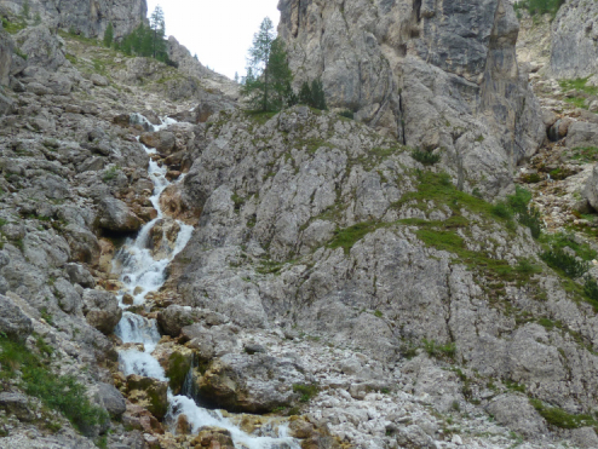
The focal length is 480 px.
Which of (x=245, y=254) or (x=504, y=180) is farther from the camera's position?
(x=504, y=180)

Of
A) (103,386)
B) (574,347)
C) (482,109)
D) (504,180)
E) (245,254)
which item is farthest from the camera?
(482,109)

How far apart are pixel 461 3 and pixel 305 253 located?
142 feet

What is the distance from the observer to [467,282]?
1142 inches

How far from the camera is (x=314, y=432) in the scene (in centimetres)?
2045

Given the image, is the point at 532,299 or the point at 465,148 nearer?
the point at 532,299

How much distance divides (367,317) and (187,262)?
14.6 m

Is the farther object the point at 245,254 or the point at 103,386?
the point at 245,254

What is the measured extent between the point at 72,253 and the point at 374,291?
19740mm

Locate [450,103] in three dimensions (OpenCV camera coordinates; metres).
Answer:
(17.67, -14.15, 53.57)

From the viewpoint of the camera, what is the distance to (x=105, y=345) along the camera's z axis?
23464mm

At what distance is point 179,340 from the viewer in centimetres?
2707

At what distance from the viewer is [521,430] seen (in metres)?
21.6

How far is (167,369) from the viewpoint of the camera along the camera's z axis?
78.7 ft

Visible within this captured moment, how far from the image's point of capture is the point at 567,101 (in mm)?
62370

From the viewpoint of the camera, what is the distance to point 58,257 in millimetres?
28114

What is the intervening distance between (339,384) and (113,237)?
22.7 metres

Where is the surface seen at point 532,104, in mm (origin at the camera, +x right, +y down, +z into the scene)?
(30393, -15707, 59834)

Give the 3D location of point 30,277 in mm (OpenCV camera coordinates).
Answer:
(-12563, 2402, 23018)

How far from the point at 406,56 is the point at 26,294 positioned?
50.6m

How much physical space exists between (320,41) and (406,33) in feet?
37.4

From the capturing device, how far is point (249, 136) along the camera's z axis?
4605 centimetres

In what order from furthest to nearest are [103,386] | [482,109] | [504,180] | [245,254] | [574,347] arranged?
[482,109]
[504,180]
[245,254]
[574,347]
[103,386]
